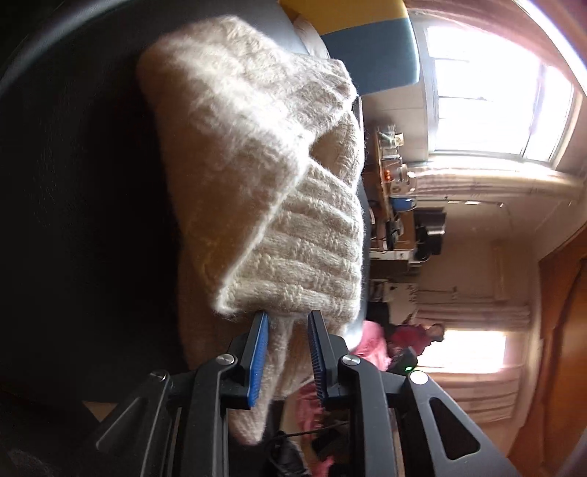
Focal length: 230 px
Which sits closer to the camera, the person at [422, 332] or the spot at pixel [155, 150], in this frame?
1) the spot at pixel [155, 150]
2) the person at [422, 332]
1) the spot at pixel [155, 150]
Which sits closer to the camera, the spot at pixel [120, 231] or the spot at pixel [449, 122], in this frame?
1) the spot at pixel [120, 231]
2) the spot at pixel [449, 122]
1) the spot at pixel [120, 231]
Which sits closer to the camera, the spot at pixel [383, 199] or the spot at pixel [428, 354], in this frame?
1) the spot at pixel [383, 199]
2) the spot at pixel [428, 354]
1) the spot at pixel [383, 199]
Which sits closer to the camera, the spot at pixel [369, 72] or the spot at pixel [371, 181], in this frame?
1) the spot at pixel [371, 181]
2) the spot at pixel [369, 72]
2) the spot at pixel [369, 72]
